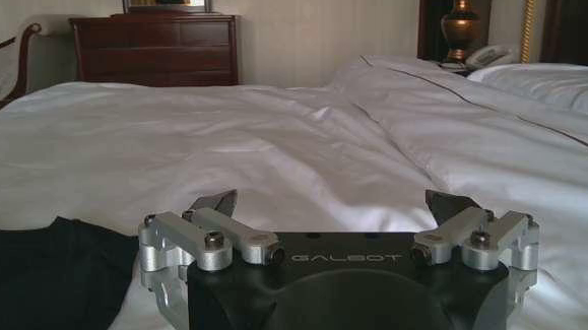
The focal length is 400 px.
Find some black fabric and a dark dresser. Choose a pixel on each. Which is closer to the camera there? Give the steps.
Black fabric: pixel (61, 275), depth ≈ 41.8 cm
Dark dresser: pixel (162, 48), depth ≈ 290.0 cm
Compare the depths: 41.8 < 290.0
Closer: black fabric
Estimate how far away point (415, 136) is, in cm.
72.2
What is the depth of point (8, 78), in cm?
262.4
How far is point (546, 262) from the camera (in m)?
0.390
